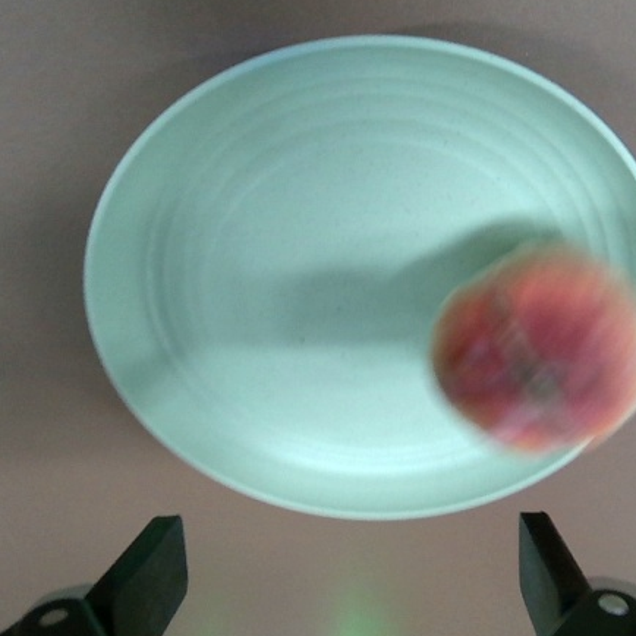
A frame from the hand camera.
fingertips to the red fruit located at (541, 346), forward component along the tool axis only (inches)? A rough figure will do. Along the tool axis, the red fruit located at (541, 346) sits beyond the tool tip by 2 in.
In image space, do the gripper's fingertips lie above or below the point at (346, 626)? In the picture, the gripper's fingertips are above the point at (346, 626).
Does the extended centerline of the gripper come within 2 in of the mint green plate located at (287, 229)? no
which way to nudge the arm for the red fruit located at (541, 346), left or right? With respect to the fingers, the red fruit located at (541, 346) is located on the right.
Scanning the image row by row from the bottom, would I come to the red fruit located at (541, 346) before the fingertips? No.
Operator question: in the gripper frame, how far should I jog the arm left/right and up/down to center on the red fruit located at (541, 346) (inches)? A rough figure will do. The sideways and vertical offset from the gripper's axis to the red fruit located at (541, 346) is 3 in right and 2 in up.
